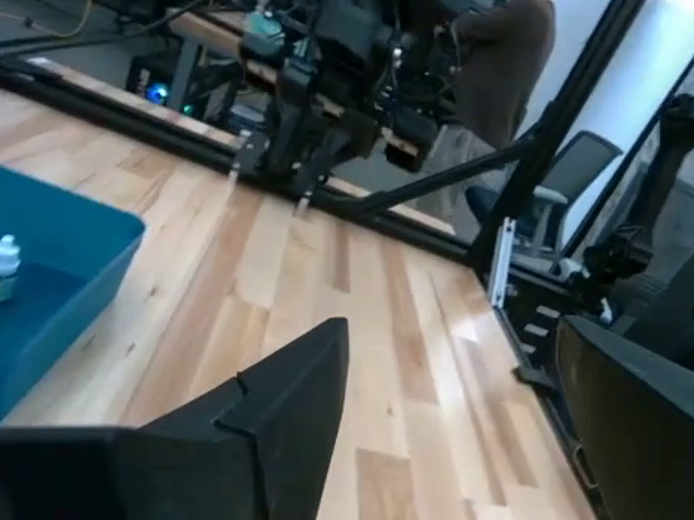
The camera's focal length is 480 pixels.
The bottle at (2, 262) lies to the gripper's left.
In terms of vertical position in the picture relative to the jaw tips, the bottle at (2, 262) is further up.
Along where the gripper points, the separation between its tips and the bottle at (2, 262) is 8.1 in.
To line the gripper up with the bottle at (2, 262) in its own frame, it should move 11.4 in to the left and 2.3 in down.
